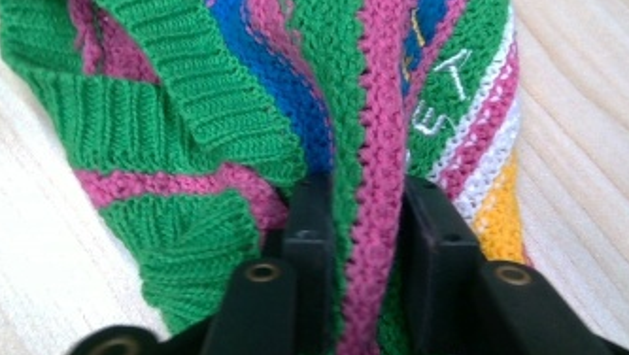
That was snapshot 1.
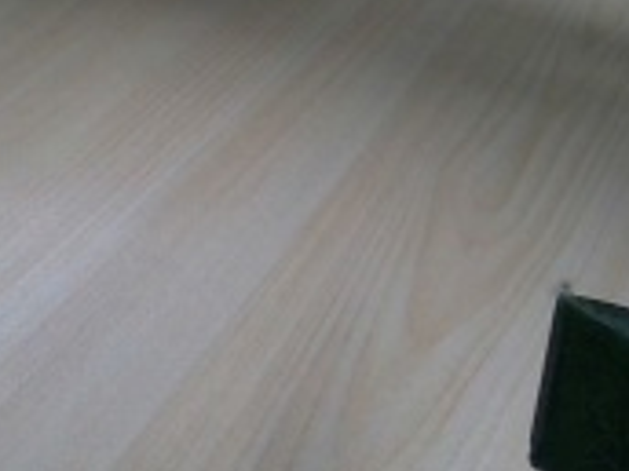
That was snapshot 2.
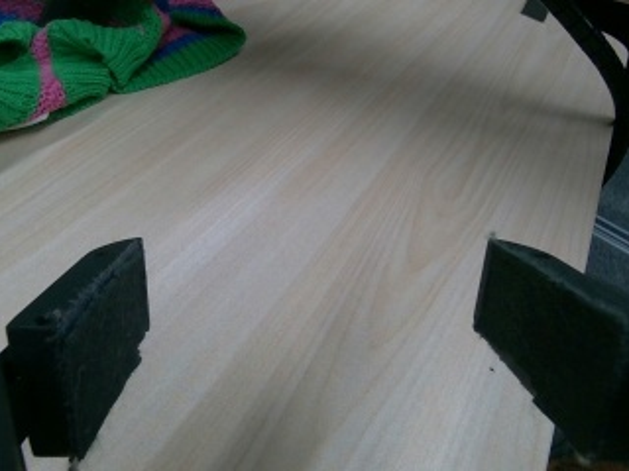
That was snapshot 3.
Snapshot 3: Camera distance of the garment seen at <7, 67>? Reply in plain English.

The garment seen at <7, 67> lies at roughly 6.7 inches from the camera.

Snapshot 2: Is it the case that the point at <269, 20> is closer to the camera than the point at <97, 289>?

Nope

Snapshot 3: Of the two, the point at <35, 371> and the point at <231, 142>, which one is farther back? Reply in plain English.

Ranking the point at <35, 371> and the point at <231, 142> by depth, the farther comes out as the point at <231, 142>.

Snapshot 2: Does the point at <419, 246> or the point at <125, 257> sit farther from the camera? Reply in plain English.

Of the two, the point at <419, 246> and the point at <125, 257>, the farther is the point at <419, 246>.

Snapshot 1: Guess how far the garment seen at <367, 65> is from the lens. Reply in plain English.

Seen from the camera, the garment seen at <367, 65> lies at a depth of 3.2 inches.

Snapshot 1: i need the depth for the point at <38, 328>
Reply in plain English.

The distance between the lens and the point at <38, 328> is 4.3 inches.

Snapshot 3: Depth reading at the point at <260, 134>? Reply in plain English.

In camera coordinates, the point at <260, 134> has a depth of 8.4 inches.

